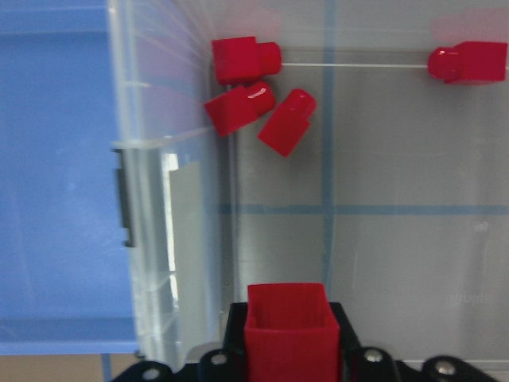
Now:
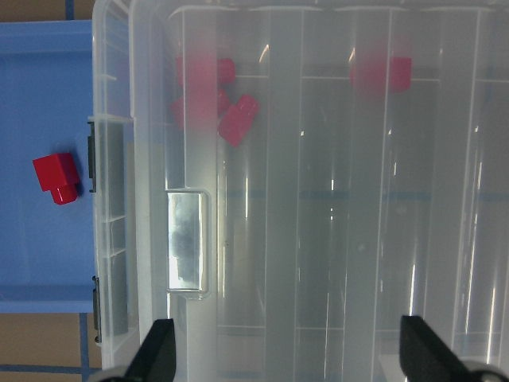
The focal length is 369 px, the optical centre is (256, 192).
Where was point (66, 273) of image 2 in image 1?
[78, 303]
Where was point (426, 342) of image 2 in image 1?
on the gripper
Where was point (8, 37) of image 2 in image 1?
out of view
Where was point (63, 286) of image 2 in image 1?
[75, 319]
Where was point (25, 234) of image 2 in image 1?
[27, 259]
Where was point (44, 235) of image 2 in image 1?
[50, 260]
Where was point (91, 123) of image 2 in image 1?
[119, 152]
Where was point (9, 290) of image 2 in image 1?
[11, 325]
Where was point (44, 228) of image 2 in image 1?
[49, 251]
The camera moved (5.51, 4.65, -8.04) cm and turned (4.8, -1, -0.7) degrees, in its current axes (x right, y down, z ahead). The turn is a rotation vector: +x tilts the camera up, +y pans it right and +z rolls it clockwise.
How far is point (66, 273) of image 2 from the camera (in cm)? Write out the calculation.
Match in image 1: (78, 303)
Lens distortion: small
Corrected for the turn = (78, 303) rotated by (-4.8, 1, 0.7) degrees = (79, 334)
Disparity in y = 334 - 273 = 61 px
Pixels from centre = 334 - 192 = 142 px
Depth = (focal length * move down - pixels from centre * move ahead) / disparity = (369 * 4.65 - 142 * (-8.04)) / 61 = (1715.85 - (-1141.68)) / 61 = 2857.53 / 61 = 46.8 cm
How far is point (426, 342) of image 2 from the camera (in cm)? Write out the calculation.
Match in image 1: it moves with the camera, so can't triangulate
Depth ~ 12.3 cm
